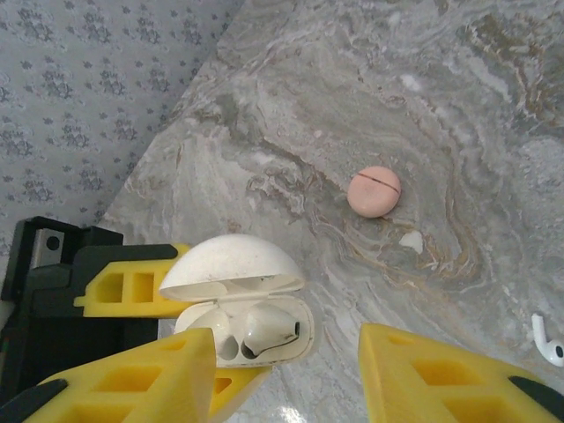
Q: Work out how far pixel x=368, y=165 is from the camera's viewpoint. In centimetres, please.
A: Close to 35.4cm.
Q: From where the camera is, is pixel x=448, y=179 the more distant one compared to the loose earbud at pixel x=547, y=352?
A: Yes
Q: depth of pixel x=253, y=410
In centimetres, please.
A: Its depth is about 31.5cm.
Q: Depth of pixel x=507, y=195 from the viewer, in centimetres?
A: I'd estimate 26.9cm.
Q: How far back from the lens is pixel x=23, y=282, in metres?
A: About 0.138m.
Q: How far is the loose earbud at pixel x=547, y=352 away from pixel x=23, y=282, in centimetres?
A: They're about 29.1cm apart.
